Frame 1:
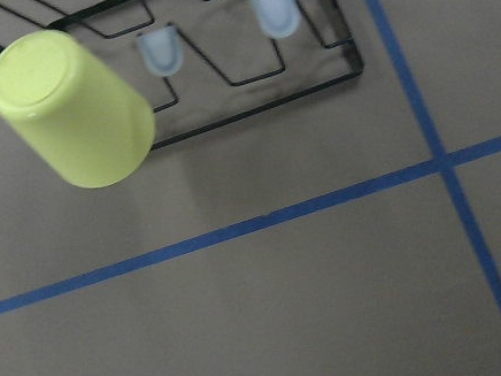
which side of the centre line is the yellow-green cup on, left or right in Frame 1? left
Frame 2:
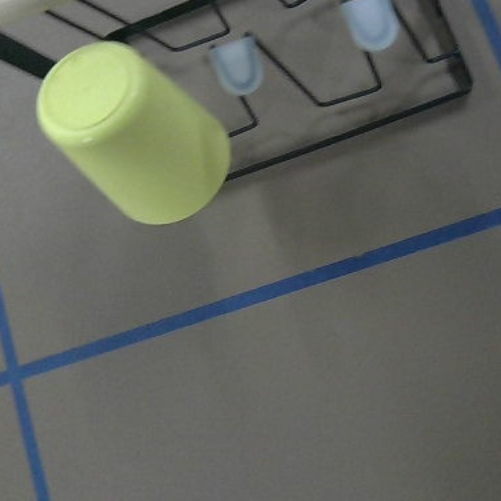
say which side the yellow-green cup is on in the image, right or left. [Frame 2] left
